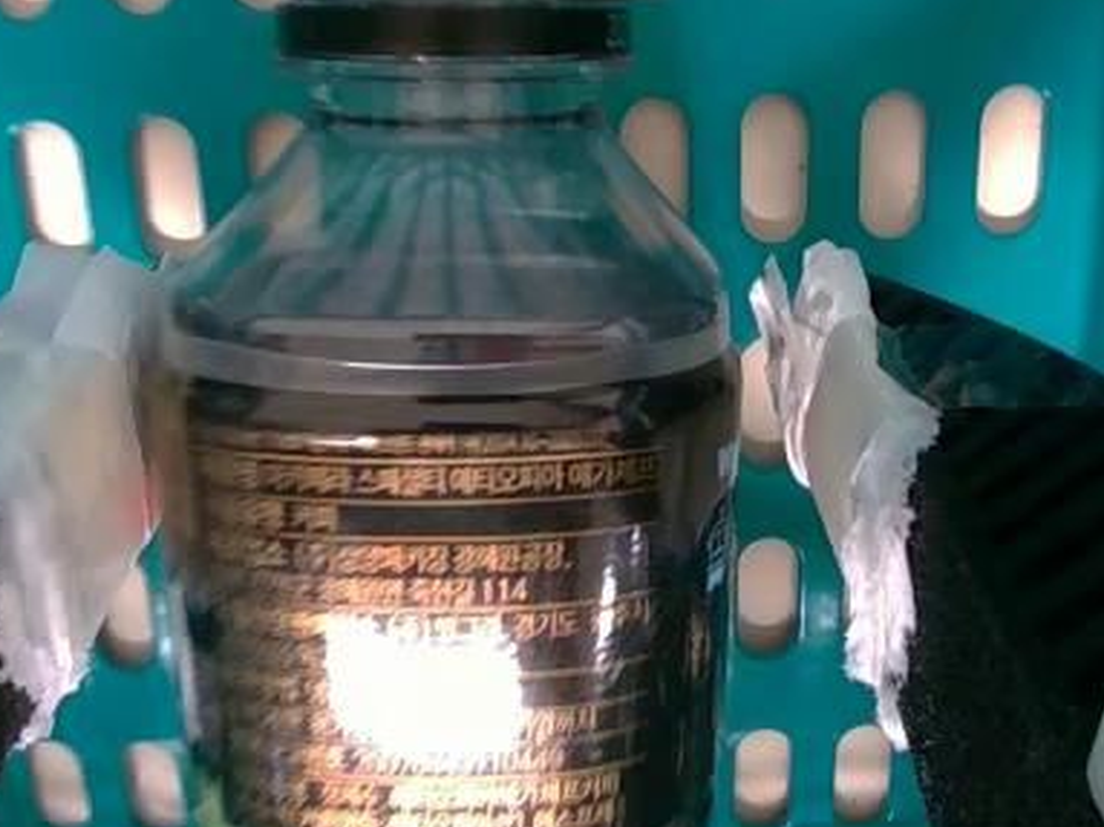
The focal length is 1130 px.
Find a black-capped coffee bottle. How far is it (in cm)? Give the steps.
Location: (459, 577)
Edge pixels: (177, 442), (733, 442)
Size in pixels = 733 − 177 = 556 px
Actual size ≈ 5.4 cm
Depth = focal length × actual size / size in pixels = 1130 × 5.4 / 556 = 11.0 cm
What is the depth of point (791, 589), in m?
0.188
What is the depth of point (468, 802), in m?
0.109
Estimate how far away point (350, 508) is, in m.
0.101
